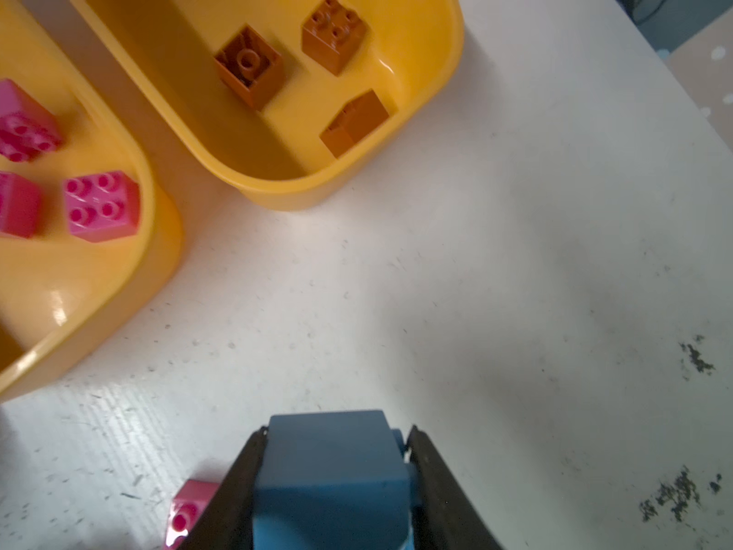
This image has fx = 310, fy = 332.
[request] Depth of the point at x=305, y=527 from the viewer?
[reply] Roughly 0.073 m.
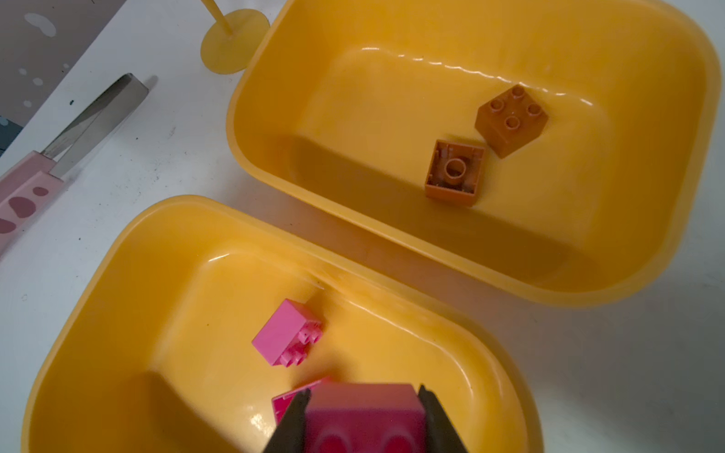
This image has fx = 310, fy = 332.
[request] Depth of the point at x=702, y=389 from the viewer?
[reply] Roughly 0.162 m.
